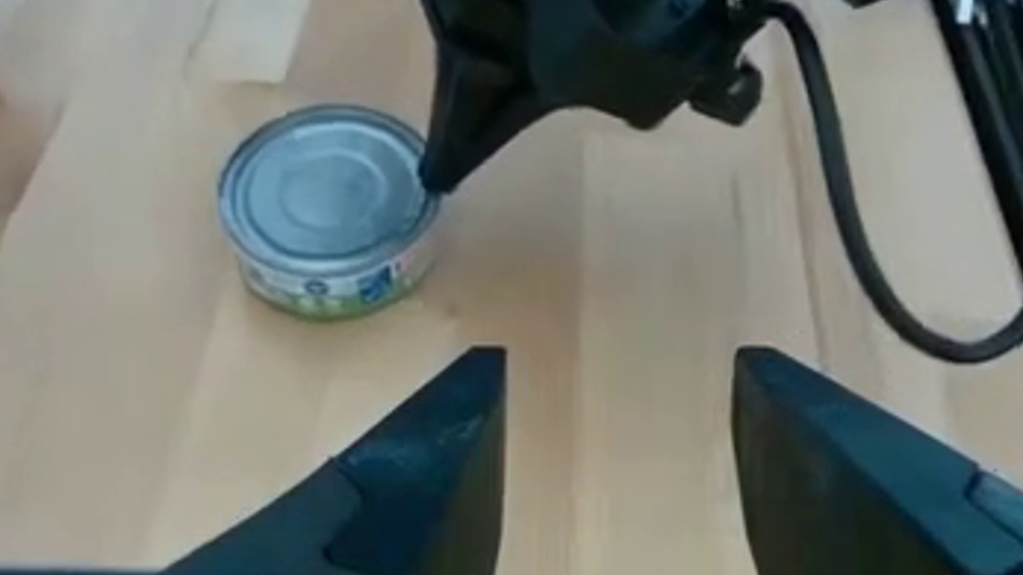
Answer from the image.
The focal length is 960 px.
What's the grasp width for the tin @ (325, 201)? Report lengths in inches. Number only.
2.8
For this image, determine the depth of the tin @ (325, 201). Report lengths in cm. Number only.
36.3
